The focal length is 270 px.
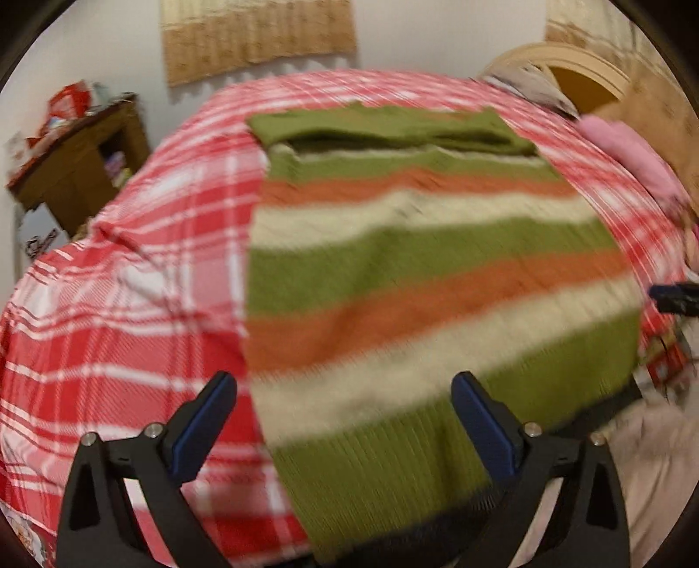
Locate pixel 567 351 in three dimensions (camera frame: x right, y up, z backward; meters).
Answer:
(0.164, -0.039, -0.138)

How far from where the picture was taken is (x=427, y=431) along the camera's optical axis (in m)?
0.12

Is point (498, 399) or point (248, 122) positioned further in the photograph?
point (248, 122)

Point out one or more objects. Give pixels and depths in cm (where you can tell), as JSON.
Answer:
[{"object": "striped knit sweater", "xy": [419, 271], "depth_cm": 16.5}, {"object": "red plaid bedspread", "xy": [130, 271], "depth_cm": 16.3}, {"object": "pink cloth", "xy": [629, 149]}, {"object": "wooden side table", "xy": [82, 162]}]

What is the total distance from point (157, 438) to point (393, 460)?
4.10 inches

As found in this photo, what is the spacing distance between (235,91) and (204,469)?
1.21 metres

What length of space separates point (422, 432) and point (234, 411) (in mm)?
100

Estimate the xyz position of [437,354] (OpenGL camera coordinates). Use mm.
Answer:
(54, -32, -140)

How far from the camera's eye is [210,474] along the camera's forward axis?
10.2 cm

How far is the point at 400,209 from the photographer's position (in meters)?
0.19

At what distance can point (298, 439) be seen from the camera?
0.12m

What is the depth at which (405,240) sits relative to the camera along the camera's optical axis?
0.580 ft

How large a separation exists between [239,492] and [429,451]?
0.10 m

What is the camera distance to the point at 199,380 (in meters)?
0.13

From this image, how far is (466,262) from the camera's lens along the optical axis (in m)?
0.17

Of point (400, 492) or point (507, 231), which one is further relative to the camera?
point (507, 231)

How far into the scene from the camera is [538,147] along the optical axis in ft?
1.17

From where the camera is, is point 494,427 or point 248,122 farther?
point 248,122
